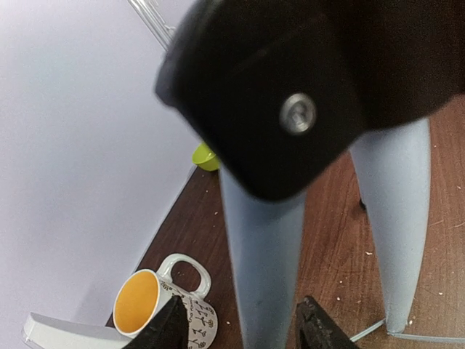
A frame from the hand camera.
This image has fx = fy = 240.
| finger-to-mug gap (cm) | 24.7 |
